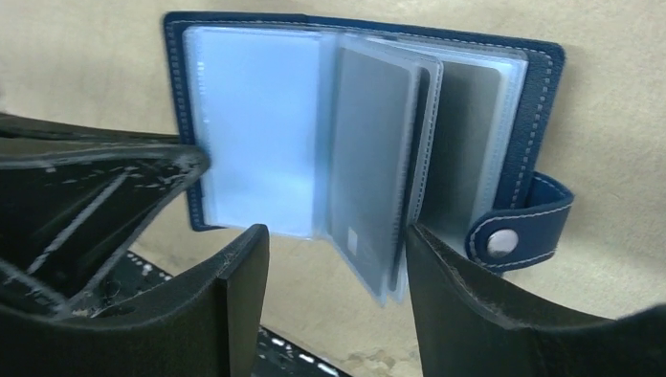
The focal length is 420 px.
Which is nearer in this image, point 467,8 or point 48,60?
point 467,8

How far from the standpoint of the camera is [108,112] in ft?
0.84

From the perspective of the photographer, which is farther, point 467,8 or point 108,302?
point 108,302

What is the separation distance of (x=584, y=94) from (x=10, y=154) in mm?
190

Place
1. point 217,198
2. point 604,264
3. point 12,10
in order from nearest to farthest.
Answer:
point 604,264, point 217,198, point 12,10

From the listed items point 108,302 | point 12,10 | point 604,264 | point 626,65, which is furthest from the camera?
point 108,302

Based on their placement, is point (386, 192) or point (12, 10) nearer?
point (386, 192)

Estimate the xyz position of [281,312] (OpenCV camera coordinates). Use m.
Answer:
(-0.031, 0.075, 0.253)

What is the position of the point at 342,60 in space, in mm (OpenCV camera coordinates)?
(4, -49, 160)

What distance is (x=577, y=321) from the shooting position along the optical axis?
2.48 inches

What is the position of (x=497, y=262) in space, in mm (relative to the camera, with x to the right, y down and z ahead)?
(53, 24, 133)

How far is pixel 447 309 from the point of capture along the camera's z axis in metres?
0.09

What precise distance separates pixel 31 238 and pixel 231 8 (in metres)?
0.12

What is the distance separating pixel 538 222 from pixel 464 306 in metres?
0.07

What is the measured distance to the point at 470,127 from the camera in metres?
0.14

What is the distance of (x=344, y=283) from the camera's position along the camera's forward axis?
22.2 cm

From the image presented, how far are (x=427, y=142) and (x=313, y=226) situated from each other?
8.2cm

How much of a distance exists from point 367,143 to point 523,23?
68 millimetres

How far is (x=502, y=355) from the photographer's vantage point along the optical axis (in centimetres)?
6.0

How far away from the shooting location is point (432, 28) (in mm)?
150

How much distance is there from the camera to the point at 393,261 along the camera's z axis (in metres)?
0.15

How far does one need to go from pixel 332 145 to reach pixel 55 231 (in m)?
0.11

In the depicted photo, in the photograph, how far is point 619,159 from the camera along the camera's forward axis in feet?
0.47
